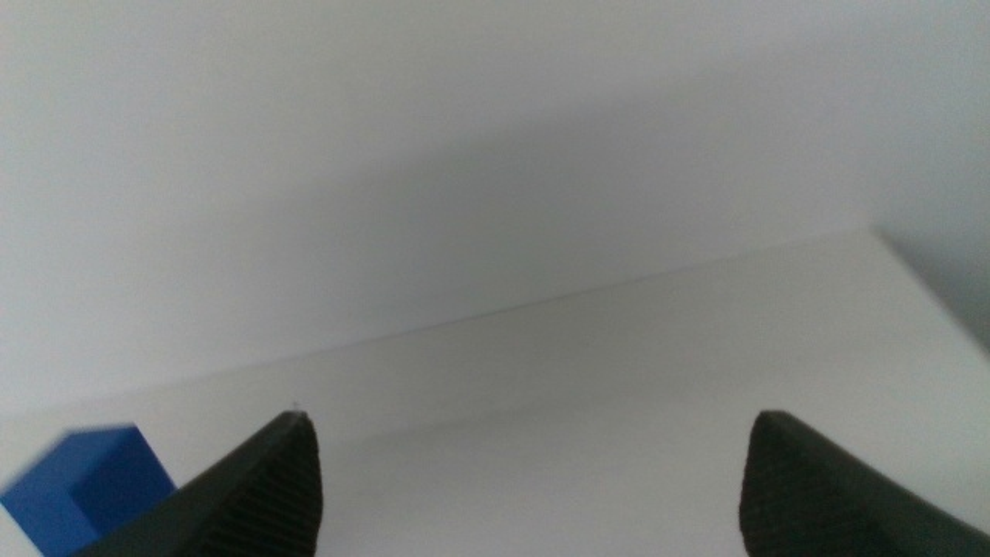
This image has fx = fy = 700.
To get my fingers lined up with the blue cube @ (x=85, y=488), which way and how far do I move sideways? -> Left 0.207 m.
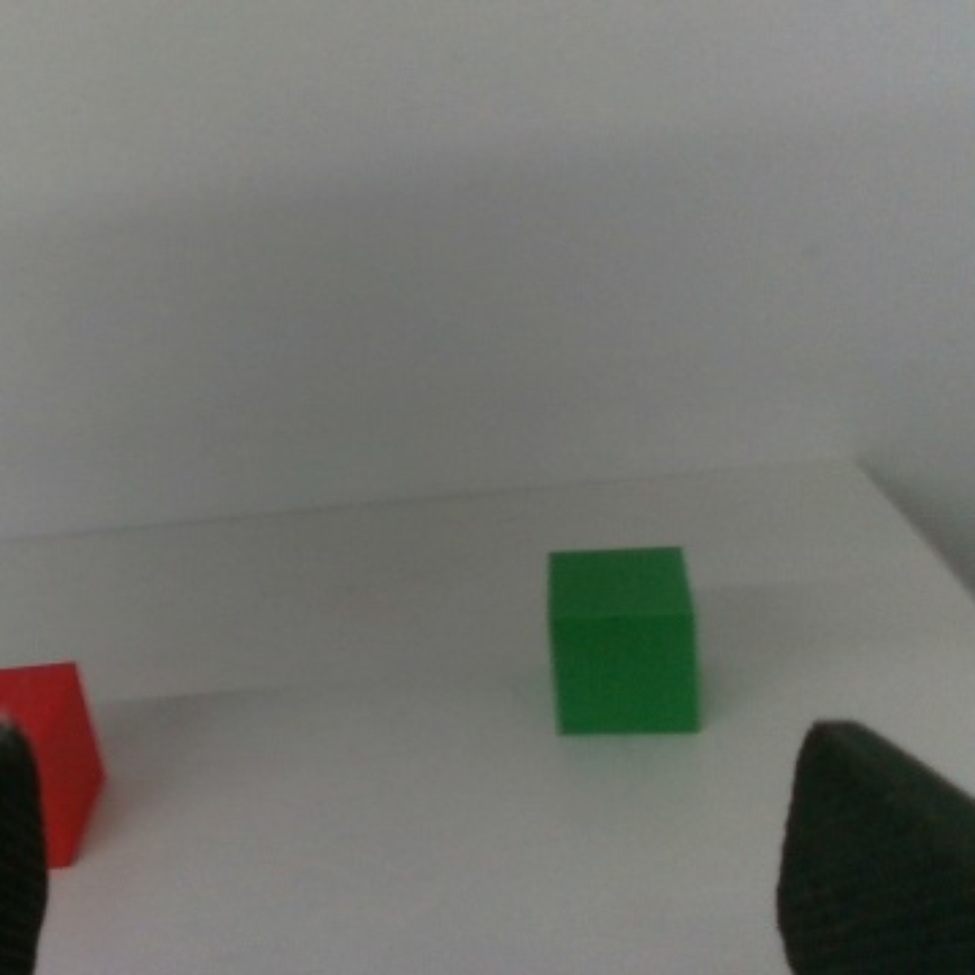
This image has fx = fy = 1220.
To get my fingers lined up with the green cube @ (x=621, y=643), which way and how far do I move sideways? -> Right 0.087 m.
